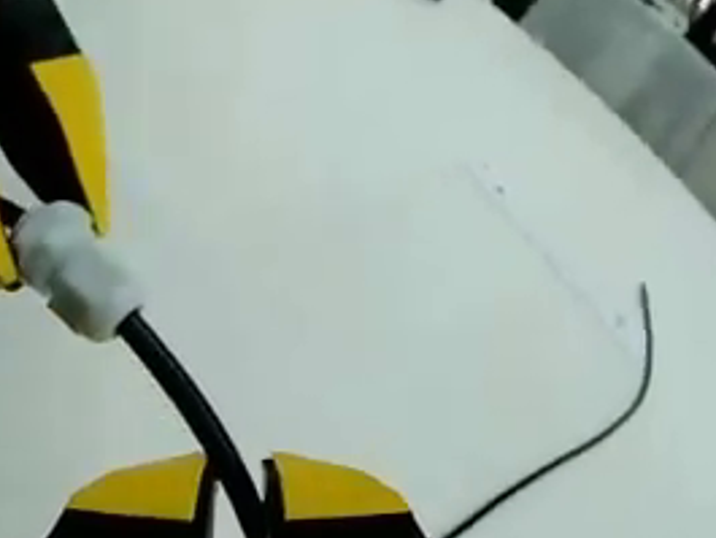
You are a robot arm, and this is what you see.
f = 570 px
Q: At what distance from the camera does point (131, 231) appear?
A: Roughly 357 mm.
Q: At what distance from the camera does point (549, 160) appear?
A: Roughly 732 mm.
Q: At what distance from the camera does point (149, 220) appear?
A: Roughly 369 mm.
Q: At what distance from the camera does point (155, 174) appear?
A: Roughly 396 mm.
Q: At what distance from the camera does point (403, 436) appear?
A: Roughly 366 mm.
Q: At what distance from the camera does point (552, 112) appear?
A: Roughly 857 mm.
